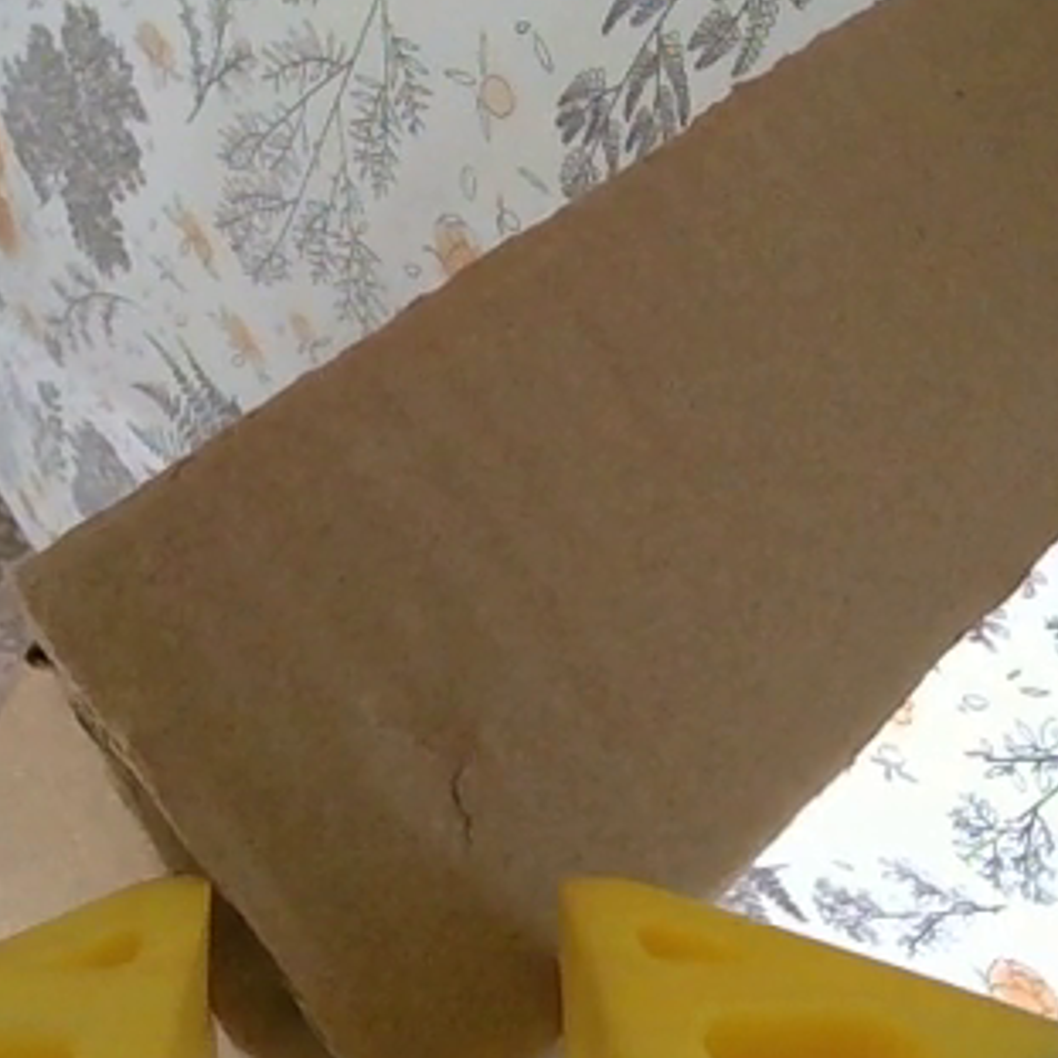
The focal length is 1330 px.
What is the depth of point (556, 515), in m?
0.106
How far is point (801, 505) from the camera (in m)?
0.114
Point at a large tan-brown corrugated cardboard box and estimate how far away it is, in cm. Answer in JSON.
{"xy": [552, 590], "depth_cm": 10.4}
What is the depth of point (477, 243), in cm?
30.6
